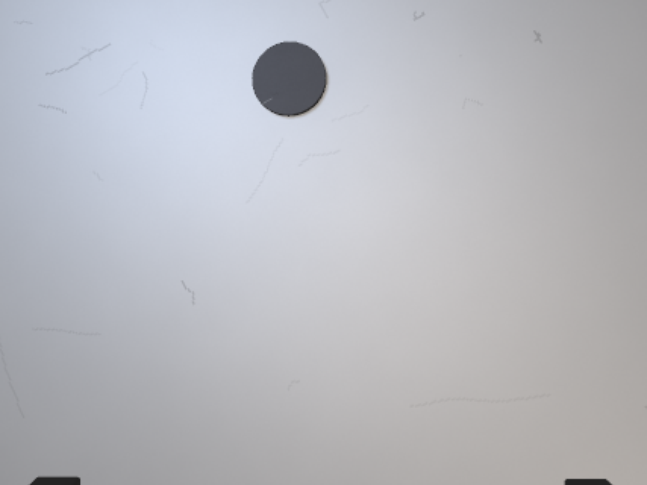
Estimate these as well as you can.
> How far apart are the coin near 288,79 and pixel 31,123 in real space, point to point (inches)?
My estimate is 3.2 inches.
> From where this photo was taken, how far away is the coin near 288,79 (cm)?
It's 22.3 centimeters away.
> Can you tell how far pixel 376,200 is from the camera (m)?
It's about 0.221 meters away.
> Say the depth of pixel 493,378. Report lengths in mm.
Close to 215 millimeters.
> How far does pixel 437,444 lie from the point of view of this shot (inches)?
The depth is 8.5 inches.
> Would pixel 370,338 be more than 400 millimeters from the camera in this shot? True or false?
False
